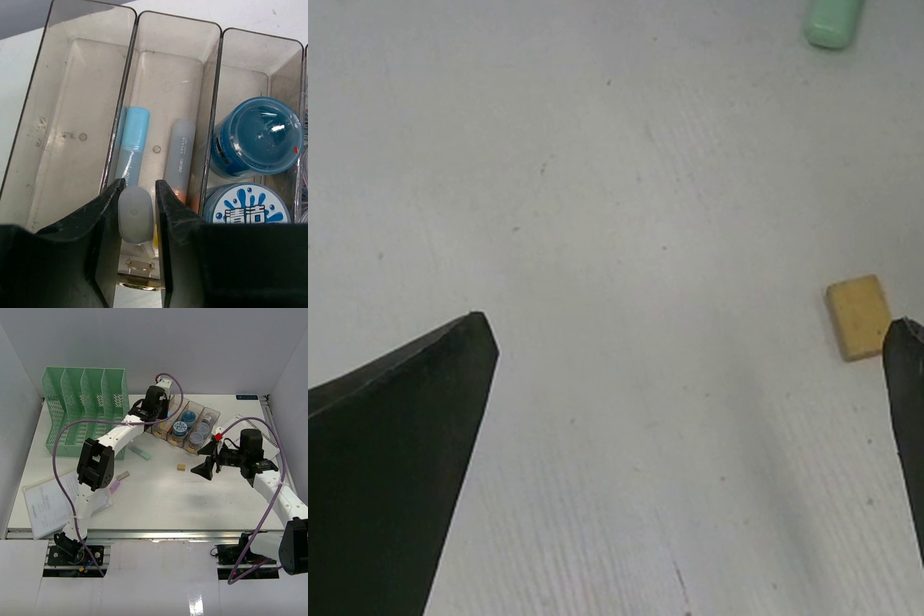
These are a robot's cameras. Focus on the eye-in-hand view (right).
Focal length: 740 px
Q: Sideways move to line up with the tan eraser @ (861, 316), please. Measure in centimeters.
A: right: 6.5 cm
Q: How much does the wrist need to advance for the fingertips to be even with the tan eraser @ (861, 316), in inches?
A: 3.7 in
